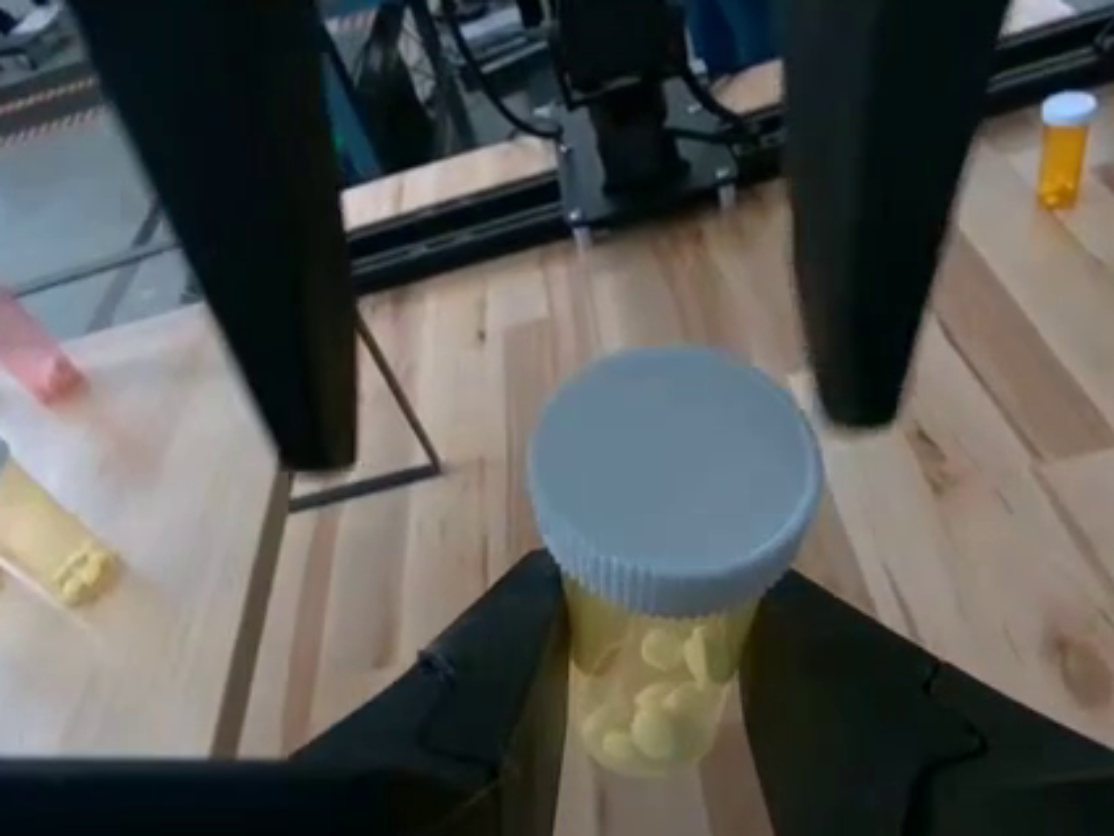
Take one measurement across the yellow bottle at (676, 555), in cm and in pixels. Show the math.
Real size ~ 2.2 cm
Edges: (564, 578), (805, 531)
Size in pixels = sqrt((805 - 564)**2 + (578 - 531)**2) = 246 px
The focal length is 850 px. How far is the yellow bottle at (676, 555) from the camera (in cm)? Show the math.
Distance from the camera = focal length * real size / size in pixels = 850 * 2.2 / 246 = 7.6 cm
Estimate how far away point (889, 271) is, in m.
0.079
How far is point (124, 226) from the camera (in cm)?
294.4
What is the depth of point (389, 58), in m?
2.066
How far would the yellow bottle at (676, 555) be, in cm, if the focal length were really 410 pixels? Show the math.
Distance from the camera = focal length * real size / size in pixels = 410 * 2.2 / 246 = 3.7 cm
